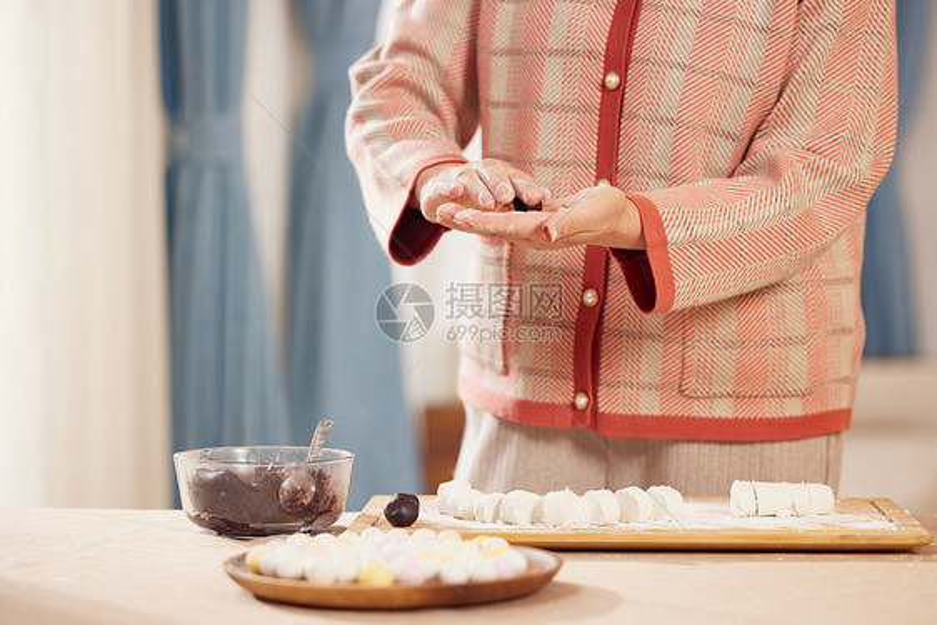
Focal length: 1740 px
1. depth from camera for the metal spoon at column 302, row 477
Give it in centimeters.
Approx. 149.0 centimeters
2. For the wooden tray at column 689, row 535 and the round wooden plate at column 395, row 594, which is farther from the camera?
The wooden tray
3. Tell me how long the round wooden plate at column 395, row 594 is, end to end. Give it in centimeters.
Approx. 22.9 centimeters
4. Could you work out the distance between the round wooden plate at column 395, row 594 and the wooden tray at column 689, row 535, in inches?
Approx. 13.1 inches
